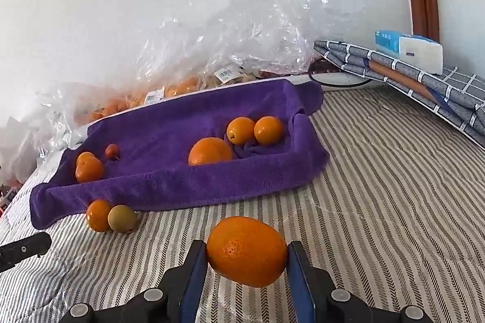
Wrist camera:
[request] answer left or right: which way must the purple towel @ (152, 177) move to be horizontally centred in the image?
[reply] right
[request] hey, in this photo is the purple towel @ (152, 177) on the left or right side of the oval orange fruit @ (240, 129)?
[reply] left
[request] Is the 1 cm opening of the gripper wide enough for the oval orange fruit @ (240, 129)? (yes/no)
[reply] No.
